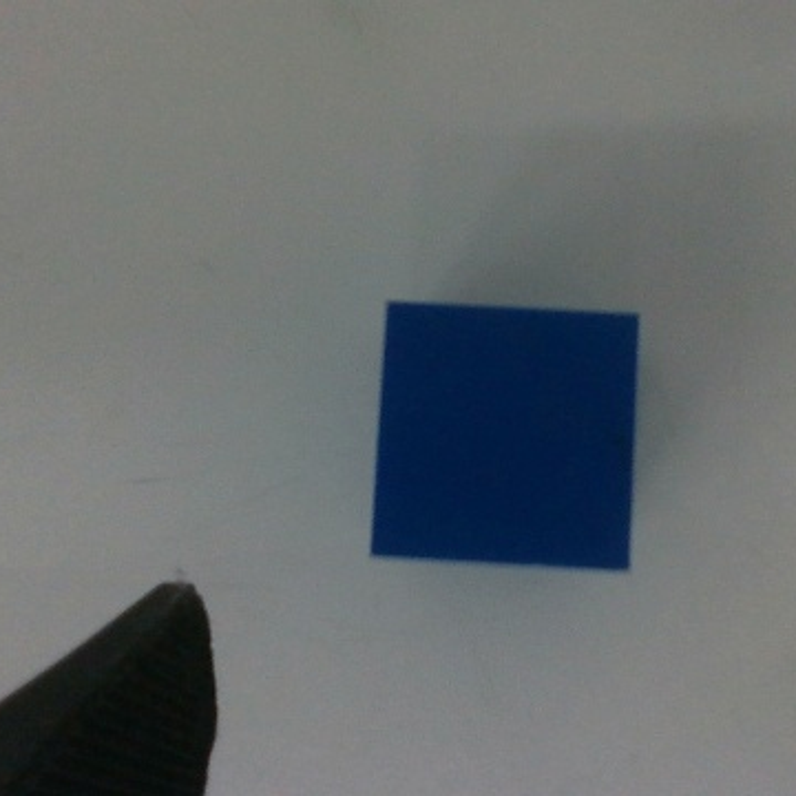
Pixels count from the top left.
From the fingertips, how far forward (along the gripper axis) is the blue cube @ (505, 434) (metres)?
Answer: Approx. 0.073 metres
